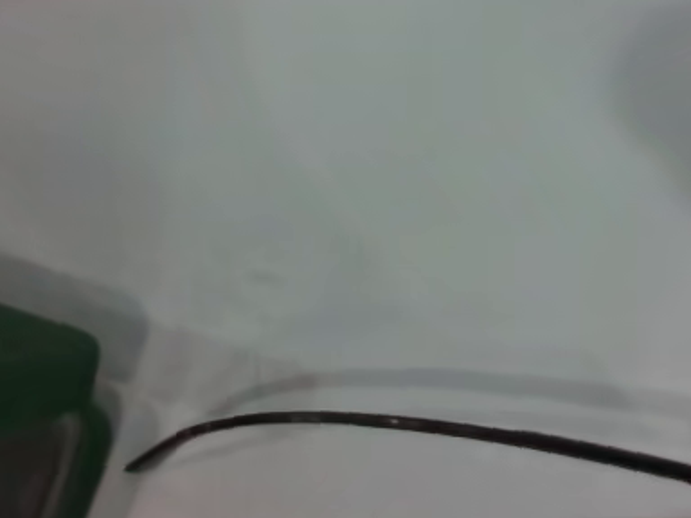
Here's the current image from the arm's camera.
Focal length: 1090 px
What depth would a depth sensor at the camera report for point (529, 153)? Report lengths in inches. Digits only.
11.1
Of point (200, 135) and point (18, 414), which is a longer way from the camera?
point (200, 135)
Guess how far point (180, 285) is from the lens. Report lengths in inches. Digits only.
11.8
